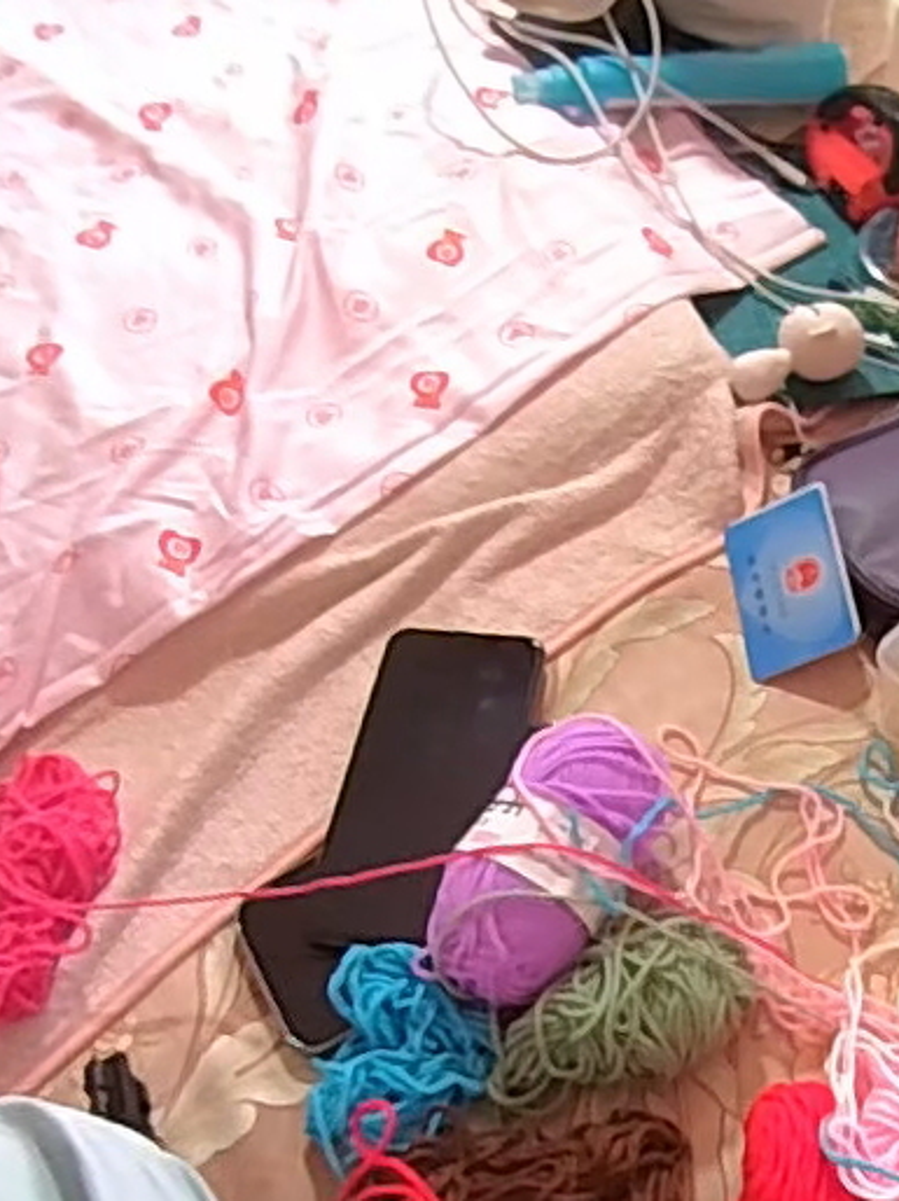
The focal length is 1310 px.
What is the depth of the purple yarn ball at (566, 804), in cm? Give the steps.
Endpoints: (645, 740), (470, 1002)
Actual span ~ 12.3 cm
Span in pixels = sqrt((645 - 470)**2 + (1002 - 740)**2) = 315 px
Depth = focal length * actual span / span in pixels = 1310 * 12.3 / 315 = 51.2 cm
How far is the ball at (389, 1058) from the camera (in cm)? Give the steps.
Endpoints: (399, 942), (399, 1150)
Actual span ~ 7.8 cm
Span in pixels = 1150 - 942 = 208 px
Depth = focal length * actual span / span in pixels = 1310 * 7.8 / 208 = 49.1 cm
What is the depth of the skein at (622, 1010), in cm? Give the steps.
Endpoints: (512, 1108), (710, 927)
Actual span ~ 10.0 cm
Span in pixels = sqrt((710 - 512)**2 + (1108 - 927)**2) = 268 px
Depth = focal length * actual span / span in pixels = 1310 * 10.0 / 268 = 48.9 cm
